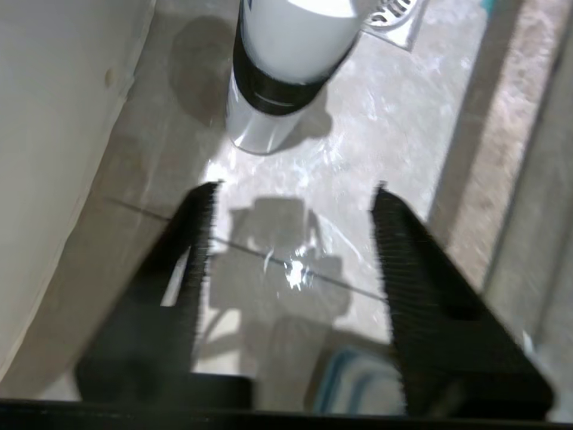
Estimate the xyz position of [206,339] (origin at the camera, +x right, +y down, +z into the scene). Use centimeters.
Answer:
(-7.7, 11.8, 35.8)

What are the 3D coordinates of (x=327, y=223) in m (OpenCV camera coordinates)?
(0.040, 0.007, 0.388)

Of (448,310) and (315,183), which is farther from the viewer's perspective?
(315,183)

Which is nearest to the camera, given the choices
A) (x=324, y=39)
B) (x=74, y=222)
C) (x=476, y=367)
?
(x=476, y=367)

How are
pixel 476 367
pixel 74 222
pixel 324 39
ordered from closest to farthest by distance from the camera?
pixel 476 367, pixel 324 39, pixel 74 222

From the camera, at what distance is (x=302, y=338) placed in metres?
0.37

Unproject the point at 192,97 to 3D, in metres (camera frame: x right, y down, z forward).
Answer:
(-0.095, -0.119, 0.376)

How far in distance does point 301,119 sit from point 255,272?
161mm

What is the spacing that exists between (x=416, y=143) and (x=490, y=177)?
0.08 meters

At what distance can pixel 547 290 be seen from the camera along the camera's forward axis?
377mm

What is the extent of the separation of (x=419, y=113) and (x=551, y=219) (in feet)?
0.52

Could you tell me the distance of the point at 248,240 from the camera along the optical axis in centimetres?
37.4

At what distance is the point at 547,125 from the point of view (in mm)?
363

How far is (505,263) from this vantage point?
13.82 inches

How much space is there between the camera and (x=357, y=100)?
403 millimetres

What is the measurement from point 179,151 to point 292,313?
0.637ft

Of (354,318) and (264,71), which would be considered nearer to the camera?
(264,71)

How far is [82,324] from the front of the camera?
0.34 m

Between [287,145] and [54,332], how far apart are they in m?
0.29

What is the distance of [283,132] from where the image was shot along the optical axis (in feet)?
0.99

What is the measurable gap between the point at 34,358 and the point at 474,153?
44.7 cm

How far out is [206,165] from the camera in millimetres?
373

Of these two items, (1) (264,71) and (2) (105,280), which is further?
(2) (105,280)
